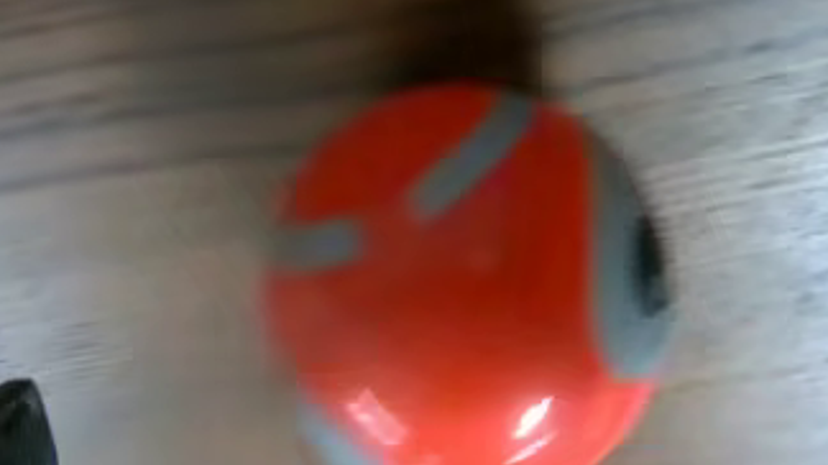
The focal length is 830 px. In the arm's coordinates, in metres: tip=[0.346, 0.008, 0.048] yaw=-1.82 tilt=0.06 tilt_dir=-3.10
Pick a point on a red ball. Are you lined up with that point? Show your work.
Red ball: at (468, 302)
Spot straight below the gripper: (450, 429)
Offset right in the image ≈ 0.003 m
Offset up in the image ≈ 0.014 m
Image right, in the arm's axes = (cos(yaw), sin(yaw)) = (cos(-1.82), sin(-1.82)) = (-0.247, -0.969)
Image up, in the arm's axes = (-sin(yaw), cos(yaw)) = (0.969, -0.247)
Move = offset right · image right + offset up · image up = 0.003 · (-0.247, -0.969) + 0.014 · (0.969, -0.247) = (0.013, -0.006) m
Goal = tip + move = (0.346, 0.008) + (0.013, -0.006) = (0.359, 0.002) m
Length of the move = √(0.013² + (-0.006)²) = 0.014 m
Lined up (within 0.02 m)? 0.014 < 0.02, so yes
